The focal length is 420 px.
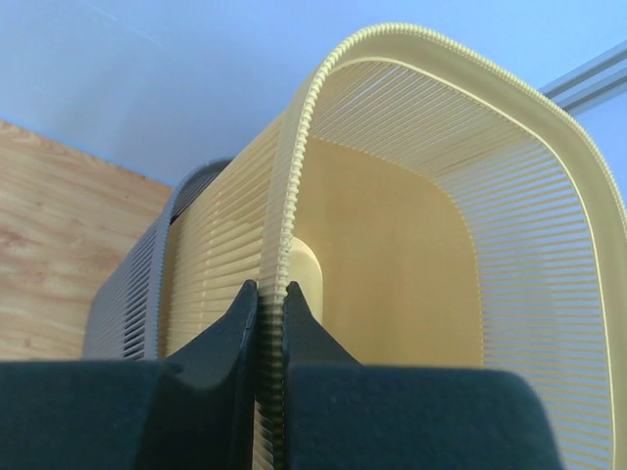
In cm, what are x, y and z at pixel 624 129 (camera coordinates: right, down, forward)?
(31.2, -10.6, 43.5)

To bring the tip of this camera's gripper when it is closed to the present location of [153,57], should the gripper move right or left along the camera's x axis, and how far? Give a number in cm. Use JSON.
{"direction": "left", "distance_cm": 15.3}

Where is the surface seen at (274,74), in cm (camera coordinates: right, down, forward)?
(-4.2, -17.1, 44.6)

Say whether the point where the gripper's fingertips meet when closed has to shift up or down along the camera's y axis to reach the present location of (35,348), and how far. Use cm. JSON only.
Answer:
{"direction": "down", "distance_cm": 10.9}

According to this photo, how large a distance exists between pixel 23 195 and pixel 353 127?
18.21 inches

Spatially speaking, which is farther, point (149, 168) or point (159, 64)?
point (149, 168)

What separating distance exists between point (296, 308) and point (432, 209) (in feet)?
0.677

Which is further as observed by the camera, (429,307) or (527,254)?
(429,307)

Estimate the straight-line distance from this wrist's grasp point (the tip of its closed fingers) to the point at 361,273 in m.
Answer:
0.170

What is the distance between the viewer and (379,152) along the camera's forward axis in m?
0.259

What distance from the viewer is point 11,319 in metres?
0.449

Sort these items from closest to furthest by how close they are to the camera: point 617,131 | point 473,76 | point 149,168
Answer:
point 473,76 → point 617,131 → point 149,168

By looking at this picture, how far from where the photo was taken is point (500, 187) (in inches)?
10.64

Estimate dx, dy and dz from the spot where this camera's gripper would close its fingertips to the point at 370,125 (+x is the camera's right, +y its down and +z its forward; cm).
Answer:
(4.5, -7.9, 8.7)

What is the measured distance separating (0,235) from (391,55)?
49.4 centimetres

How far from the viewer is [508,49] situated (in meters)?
0.422

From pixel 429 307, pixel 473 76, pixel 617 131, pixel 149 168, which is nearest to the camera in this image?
pixel 473 76

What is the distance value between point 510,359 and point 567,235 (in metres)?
0.084

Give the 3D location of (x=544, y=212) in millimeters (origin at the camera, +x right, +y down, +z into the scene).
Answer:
(140, -14, 262)

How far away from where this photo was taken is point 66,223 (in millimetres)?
520

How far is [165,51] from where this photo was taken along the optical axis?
420 mm

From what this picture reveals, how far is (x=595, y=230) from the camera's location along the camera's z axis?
0.823 feet

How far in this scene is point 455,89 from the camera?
21.7 cm

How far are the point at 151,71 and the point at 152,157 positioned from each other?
0.156 m

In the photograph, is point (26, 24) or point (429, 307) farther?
point (26, 24)

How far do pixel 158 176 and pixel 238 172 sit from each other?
1.577 feet

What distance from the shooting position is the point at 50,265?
49.3cm
